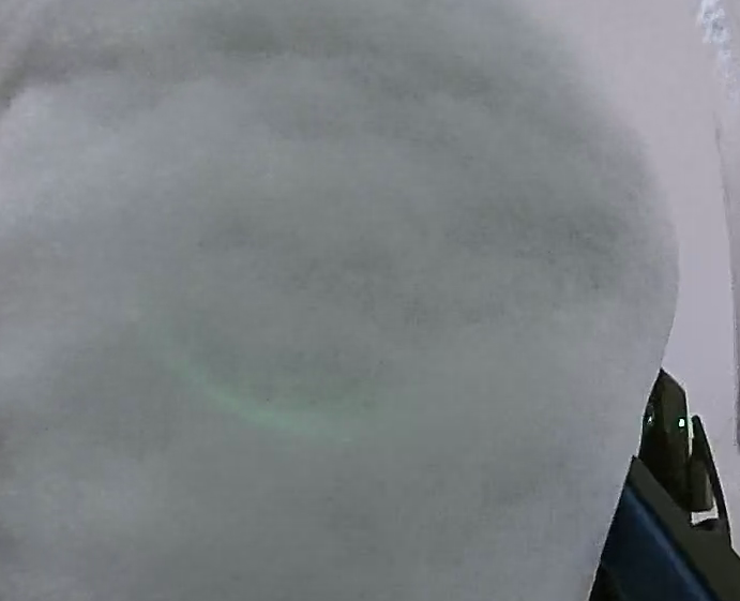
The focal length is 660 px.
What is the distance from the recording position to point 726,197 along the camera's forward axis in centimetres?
63.5

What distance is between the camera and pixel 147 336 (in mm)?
76

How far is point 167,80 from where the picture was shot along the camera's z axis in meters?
0.080

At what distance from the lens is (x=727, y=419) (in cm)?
64.9
